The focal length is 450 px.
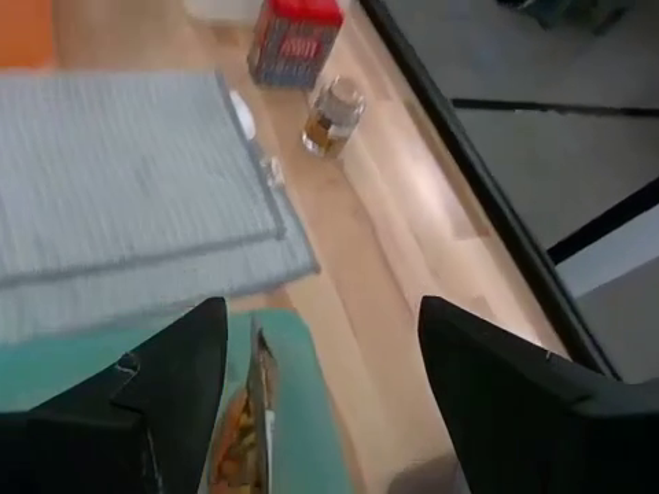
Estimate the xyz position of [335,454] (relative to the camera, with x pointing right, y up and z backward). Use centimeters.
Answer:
(0.2, -9.7, -20.9)

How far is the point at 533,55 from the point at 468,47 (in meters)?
0.487

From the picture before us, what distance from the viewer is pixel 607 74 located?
290.1cm

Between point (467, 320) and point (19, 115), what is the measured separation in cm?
34.5

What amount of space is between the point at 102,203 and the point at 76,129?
0.226 ft

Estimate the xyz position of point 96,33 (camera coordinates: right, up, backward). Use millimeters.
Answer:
(-208, 191, -379)

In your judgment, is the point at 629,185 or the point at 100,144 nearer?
the point at 100,144

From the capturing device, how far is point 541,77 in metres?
2.579

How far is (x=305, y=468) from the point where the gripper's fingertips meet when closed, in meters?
0.131

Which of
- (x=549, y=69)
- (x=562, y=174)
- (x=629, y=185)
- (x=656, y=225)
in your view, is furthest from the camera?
(x=549, y=69)

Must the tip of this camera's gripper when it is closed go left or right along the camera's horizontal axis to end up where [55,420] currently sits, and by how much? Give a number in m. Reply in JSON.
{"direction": "left", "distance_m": 0.025}

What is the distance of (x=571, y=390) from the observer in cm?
6.7

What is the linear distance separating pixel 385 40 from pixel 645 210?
95.6cm

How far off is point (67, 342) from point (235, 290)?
0.106 m

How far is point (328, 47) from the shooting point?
405 millimetres

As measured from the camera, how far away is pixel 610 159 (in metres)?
2.349

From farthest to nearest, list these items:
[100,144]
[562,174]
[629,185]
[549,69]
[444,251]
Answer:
[549,69], [629,185], [562,174], [444,251], [100,144]

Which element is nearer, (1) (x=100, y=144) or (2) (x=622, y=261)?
(1) (x=100, y=144)

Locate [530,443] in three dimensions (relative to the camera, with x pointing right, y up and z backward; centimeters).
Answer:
(3.1, -3.0, -7.1)

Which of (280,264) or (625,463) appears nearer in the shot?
(625,463)

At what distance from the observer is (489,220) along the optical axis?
0.439 m

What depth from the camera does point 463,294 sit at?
1.240ft

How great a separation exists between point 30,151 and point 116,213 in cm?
7.6

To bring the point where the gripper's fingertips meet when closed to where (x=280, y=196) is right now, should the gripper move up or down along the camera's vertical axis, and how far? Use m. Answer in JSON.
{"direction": "up", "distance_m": 0.058}

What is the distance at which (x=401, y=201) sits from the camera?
0.409m

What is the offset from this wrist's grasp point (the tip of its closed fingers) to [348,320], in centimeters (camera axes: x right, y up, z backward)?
(1.1, -3.5, -21.5)

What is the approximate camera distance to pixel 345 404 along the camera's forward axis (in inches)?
11.49
